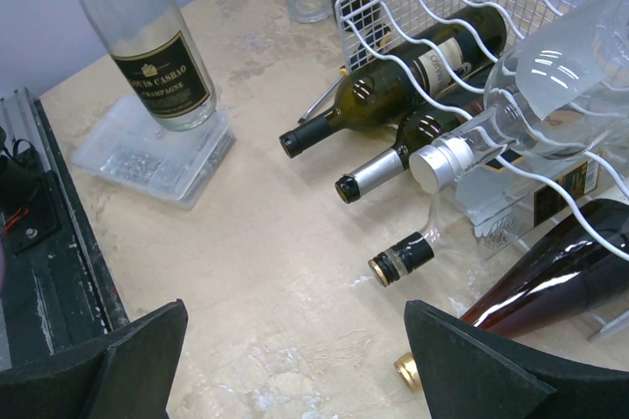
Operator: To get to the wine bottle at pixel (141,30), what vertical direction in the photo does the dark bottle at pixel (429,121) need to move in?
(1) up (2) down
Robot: (1) up
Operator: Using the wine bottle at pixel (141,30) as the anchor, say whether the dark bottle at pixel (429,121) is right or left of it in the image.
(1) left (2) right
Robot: (2) right
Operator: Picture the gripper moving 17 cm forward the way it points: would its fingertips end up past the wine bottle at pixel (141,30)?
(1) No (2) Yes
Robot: (1) No
